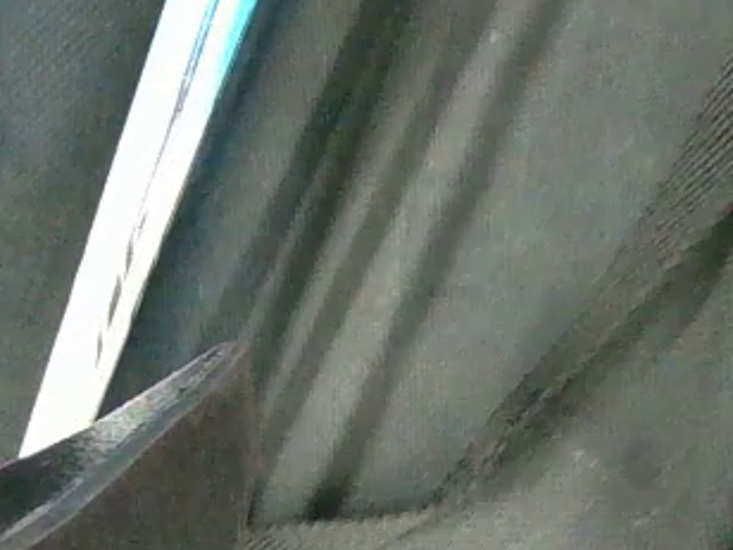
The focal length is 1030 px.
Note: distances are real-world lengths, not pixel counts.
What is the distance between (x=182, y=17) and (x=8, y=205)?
0.044 meters

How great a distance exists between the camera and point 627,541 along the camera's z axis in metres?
0.166

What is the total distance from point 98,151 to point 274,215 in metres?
0.031

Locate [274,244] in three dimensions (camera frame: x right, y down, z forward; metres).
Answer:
(-0.015, -0.005, 0.179)

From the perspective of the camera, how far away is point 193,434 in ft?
0.400

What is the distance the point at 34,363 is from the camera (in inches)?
7.42

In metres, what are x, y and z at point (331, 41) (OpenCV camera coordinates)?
(-0.005, -0.038, 0.168)

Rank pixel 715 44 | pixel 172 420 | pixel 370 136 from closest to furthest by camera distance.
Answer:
pixel 172 420 < pixel 715 44 < pixel 370 136

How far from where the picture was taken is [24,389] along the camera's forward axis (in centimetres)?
19.0

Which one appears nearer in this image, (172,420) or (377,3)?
(172,420)

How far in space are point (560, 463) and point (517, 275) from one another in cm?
3.3

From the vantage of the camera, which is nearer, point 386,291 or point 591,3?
point 591,3

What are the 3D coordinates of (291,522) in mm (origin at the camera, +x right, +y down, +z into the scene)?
(-13, 45, 191)

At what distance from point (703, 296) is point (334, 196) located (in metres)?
0.063

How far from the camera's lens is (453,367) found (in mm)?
175

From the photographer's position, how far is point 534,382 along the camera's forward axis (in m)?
0.169

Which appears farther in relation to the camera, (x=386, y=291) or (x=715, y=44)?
(x=386, y=291)

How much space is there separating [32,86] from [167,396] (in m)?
0.076

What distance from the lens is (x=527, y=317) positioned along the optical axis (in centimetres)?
16.7

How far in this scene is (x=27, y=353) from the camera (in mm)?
188

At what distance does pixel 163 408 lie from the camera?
12.0 cm

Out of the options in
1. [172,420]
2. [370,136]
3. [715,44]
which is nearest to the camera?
[172,420]

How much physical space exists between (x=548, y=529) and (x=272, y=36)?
94 millimetres
